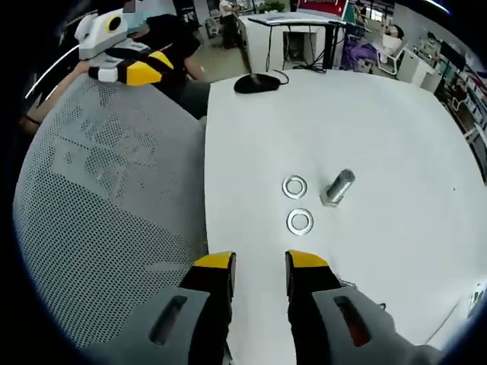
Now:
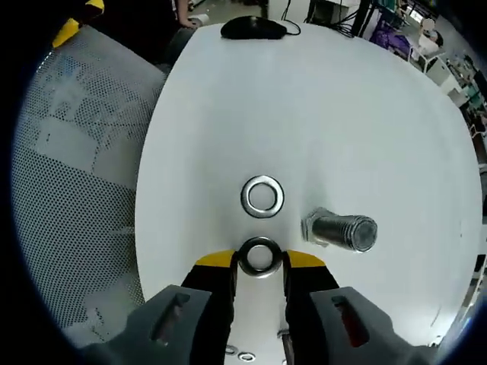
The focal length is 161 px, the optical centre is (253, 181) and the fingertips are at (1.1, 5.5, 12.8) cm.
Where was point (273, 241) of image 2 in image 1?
[305, 210]
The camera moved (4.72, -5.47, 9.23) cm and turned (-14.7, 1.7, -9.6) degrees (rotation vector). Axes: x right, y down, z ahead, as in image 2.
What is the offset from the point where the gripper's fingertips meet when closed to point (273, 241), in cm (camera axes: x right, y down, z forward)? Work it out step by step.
In image 1: (305, 210)
Lens distortion: small
With the camera's turn undone = (305, 210) rotated by (14.7, -1.7, 9.6) degrees = (297, 176)
Shift in y = 176 - 241 = -65 px
Pixels from centre = 176 - 181 = -5 px
Depth = (focal length × move down - pixels from centre × move ahead) / shift = (161 × (-5.47) - (-5) × 9.23) / (-65) = (-880.67 - (-46.15)) / (-65) = -834.52 / (-65) = 12.8 cm
Right of the camera ≈ 1.6 cm
Down from the camera ≈ 5.1 cm
From the fingertips = (right, down, depth) - fingertips = (1.6, 5.1, 12.8) - (1.1, 5.5, 12.8) = (0.5, -0.4, 0.0) cm
Would closing now pinch that exact spot? yes
